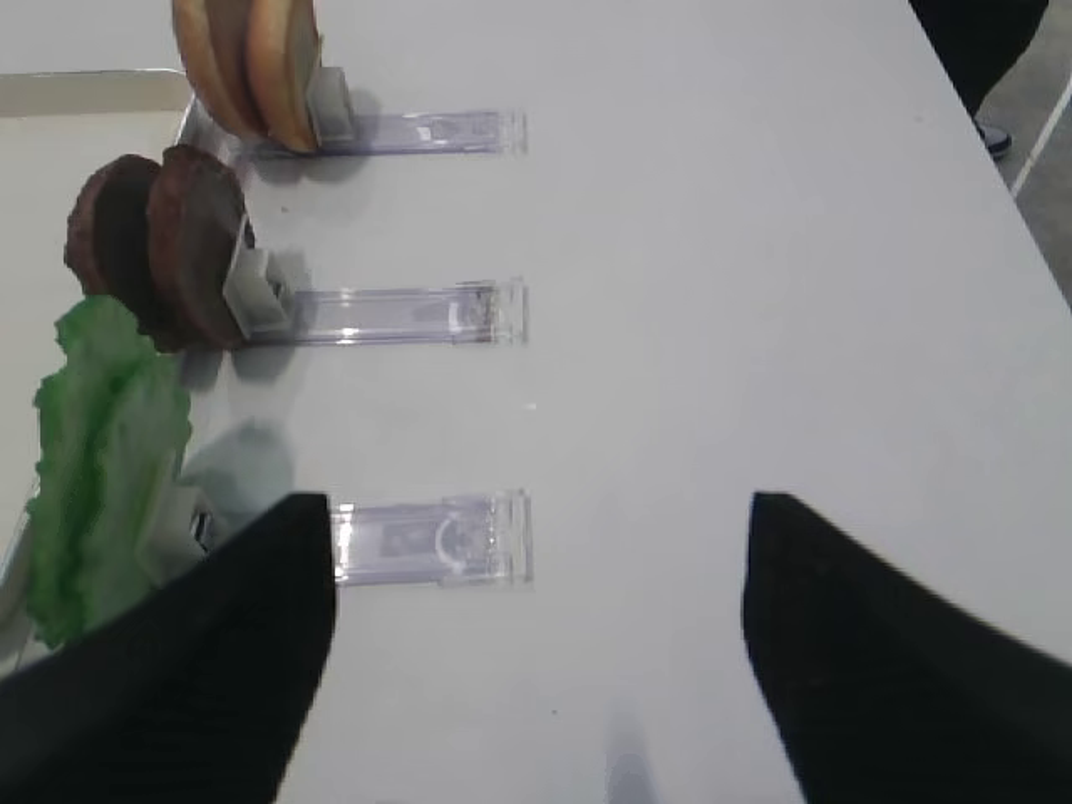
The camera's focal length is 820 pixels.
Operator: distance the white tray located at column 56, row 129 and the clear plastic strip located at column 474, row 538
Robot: 15.6 in
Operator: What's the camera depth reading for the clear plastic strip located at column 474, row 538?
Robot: 13.5 in
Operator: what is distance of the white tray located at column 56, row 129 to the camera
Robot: 20.4 in
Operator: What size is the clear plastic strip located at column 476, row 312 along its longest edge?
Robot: 4.7 in
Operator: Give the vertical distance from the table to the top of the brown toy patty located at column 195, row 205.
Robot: 3.7 in
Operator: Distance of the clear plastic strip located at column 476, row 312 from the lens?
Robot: 16.5 in
